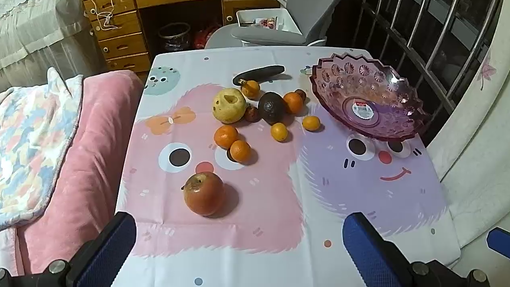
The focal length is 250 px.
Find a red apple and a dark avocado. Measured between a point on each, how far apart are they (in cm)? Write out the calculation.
Red apple: at (203, 190), depth ≈ 37.3 cm
Dark avocado: at (270, 105), depth ≈ 47.6 cm
Offset across the image ≈ 18.7 cm
Depth offset = 47.6 − 37.3 = 10.3 cm
Straight-line distance = √(offset across the image² + depth offset²) = √(18.7² + 10.3²) = 21.3 cm
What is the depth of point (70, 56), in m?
1.255
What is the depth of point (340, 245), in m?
0.358
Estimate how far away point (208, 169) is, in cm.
45.4
